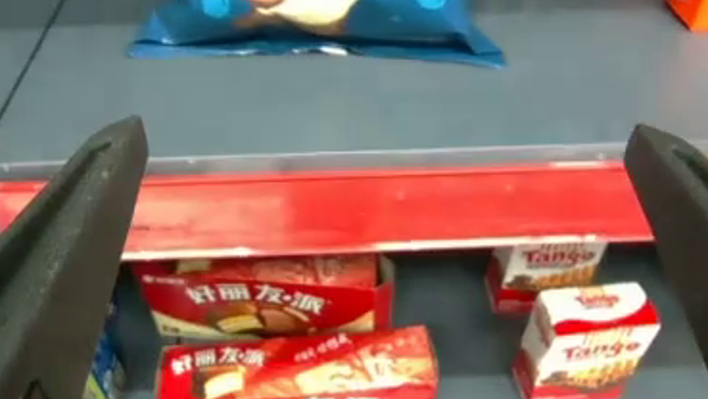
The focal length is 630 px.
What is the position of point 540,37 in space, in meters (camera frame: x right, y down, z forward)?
(0.110, -0.096, 0.367)

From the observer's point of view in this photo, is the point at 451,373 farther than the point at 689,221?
Yes

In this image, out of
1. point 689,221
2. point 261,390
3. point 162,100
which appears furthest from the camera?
point 261,390

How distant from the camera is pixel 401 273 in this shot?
71.6cm

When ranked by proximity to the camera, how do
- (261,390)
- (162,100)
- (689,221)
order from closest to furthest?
(689,221) < (162,100) < (261,390)

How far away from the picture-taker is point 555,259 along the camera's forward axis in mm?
635

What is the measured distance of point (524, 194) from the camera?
303 mm

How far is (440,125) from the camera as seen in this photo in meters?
0.310

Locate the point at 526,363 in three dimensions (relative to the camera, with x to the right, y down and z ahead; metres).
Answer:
(0.163, 0.155, 0.607)

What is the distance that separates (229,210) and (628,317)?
397mm

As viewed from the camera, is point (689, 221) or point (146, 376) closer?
point (689, 221)

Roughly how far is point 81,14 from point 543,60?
0.284 m

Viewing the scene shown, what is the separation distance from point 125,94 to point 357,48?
12.9cm

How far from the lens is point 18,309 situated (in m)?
0.079

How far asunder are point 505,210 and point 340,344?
11.45 inches

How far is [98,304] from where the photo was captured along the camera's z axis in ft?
0.327

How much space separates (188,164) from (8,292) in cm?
21.5

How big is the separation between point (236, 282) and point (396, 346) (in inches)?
6.57

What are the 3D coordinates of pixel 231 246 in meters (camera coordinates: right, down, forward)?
(-0.059, 0.022, 0.305)

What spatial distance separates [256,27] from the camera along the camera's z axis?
1.102 feet

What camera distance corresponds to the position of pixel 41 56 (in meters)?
0.354

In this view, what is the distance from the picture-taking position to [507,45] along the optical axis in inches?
14.24

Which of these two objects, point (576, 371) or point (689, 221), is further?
point (576, 371)
